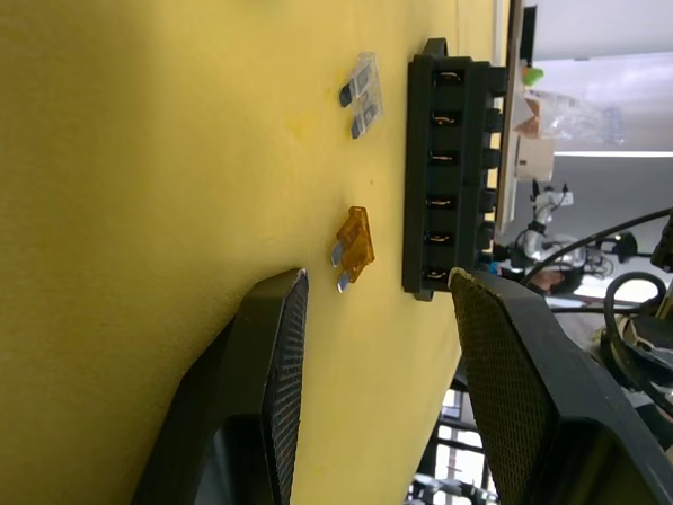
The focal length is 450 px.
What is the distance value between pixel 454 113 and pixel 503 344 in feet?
0.43

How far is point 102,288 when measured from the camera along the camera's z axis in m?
0.06

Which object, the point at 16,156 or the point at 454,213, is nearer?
the point at 16,156

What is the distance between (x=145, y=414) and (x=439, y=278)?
14.5 cm

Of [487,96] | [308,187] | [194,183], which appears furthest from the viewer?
[487,96]

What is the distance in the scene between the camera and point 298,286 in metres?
0.09

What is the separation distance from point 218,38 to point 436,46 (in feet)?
0.45

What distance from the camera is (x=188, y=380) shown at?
0.225 ft

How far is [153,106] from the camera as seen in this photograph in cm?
6.3

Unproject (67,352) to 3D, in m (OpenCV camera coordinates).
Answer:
(-0.035, 0.013, 0.057)

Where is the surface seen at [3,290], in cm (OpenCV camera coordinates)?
(-3.9, 0.4, 5.1)

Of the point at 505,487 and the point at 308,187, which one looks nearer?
the point at 505,487

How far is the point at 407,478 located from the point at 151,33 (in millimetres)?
240

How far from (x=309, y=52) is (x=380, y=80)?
0.177 feet

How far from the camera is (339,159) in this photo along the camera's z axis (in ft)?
0.40

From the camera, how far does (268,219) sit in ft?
0.30

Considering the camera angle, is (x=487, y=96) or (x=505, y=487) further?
(x=487, y=96)

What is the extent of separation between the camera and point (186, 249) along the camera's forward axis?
0.07 meters

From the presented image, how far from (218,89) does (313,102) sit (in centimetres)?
3.4

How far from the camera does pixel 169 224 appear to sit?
0.07 meters

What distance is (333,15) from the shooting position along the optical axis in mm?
107

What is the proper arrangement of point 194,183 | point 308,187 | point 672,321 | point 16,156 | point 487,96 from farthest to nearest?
point 672,321, point 487,96, point 308,187, point 194,183, point 16,156

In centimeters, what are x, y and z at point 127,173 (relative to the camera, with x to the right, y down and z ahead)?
(-2.9, -1.1, 6.1)
